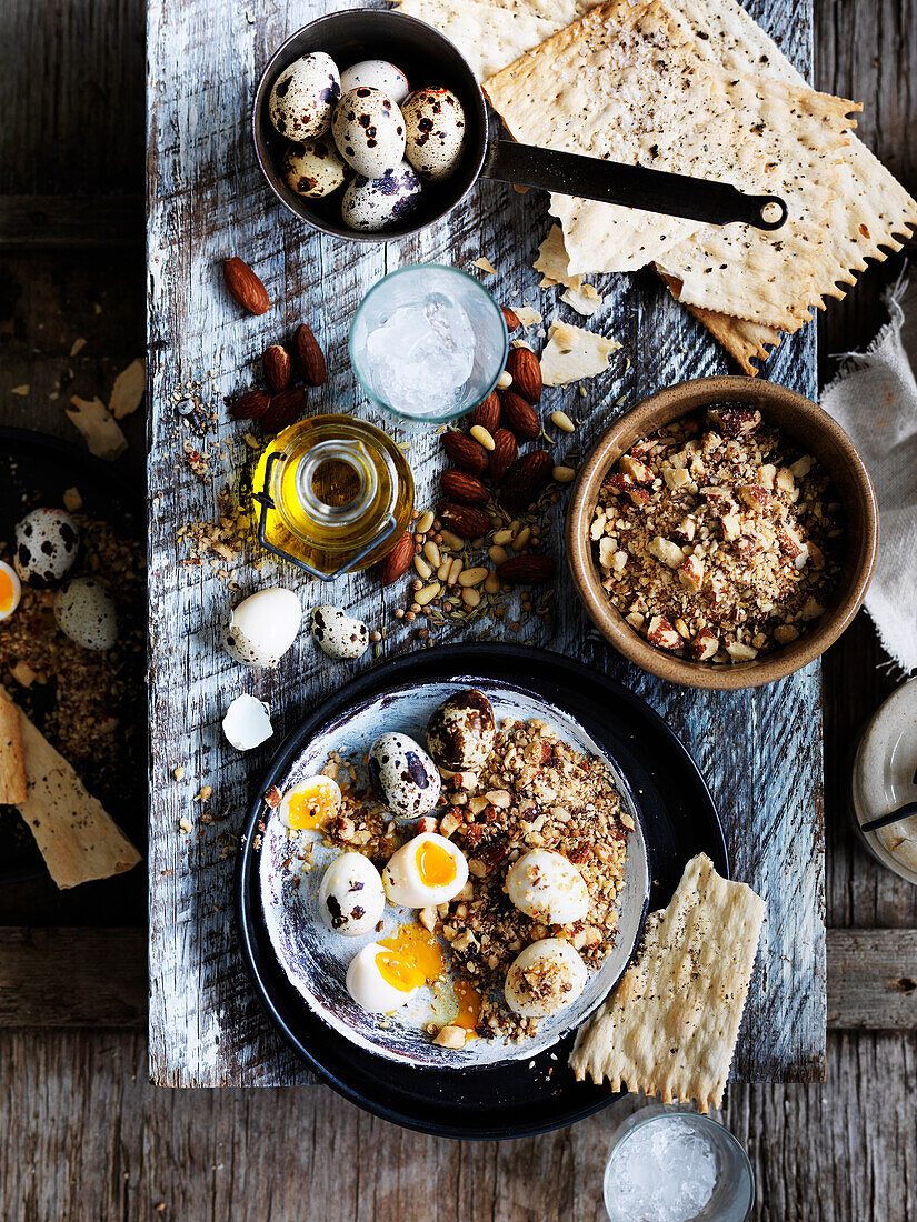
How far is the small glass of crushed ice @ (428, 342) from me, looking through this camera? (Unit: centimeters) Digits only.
51.8

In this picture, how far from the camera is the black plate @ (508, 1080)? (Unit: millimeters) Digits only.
535

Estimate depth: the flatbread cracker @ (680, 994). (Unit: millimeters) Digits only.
534

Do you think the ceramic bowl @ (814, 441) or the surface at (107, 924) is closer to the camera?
ceramic bowl @ (814, 441)

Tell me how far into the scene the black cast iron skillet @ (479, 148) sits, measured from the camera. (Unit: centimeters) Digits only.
49.9

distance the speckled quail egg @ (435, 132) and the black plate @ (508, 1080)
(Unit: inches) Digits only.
14.2

